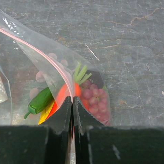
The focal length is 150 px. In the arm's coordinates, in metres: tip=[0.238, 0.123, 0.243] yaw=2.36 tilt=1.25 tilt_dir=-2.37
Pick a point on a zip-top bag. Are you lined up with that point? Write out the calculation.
Zip-top bag: pixel (22, 78)
Spot straight below the gripper: (68, 122)
Offset right in the picture ≈ -0.125 m
Offset up in the picture ≈ 0.113 m
Picture right, in the arm's axes = (cos(yaw), sin(yaw)) = (cos(2.36), sin(2.36)) = (-0.710, 0.704)
Picture up, in the arm's axes = (-sin(yaw), cos(yaw)) = (-0.704, -0.710)
Move = offset right * picture right + offset up * picture up = -0.125 * (-0.710, 0.704) + 0.113 * (-0.704, -0.710) = (0.009, -0.168) m
Goal = tip + move = (0.238, 0.123) + (0.009, -0.168) = (0.247, -0.045) m
Length of the move = sqrt(0.009^2 + (-0.168)^2) = 0.168 m
Lined up (within 0.02 m)? 0.168 >= 0.02, so no
